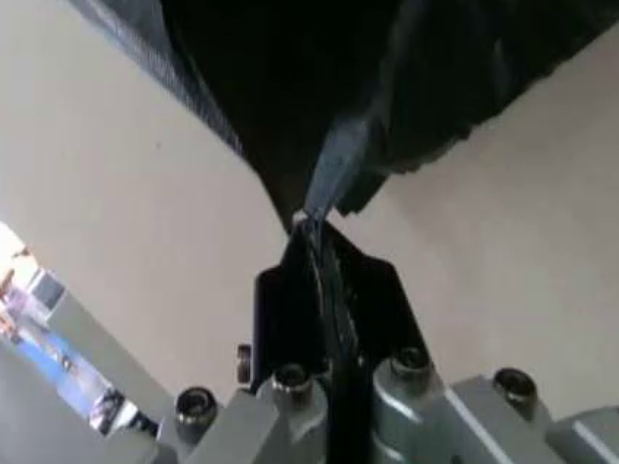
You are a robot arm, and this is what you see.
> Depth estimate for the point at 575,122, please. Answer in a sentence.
Its depth is about 36cm.
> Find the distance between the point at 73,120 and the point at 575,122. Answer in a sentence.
They're about 45cm apart.
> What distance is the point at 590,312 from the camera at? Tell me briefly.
43cm, roughly.
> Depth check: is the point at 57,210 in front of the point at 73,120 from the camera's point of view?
no
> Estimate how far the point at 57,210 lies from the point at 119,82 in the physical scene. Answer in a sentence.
I'd say 19cm.
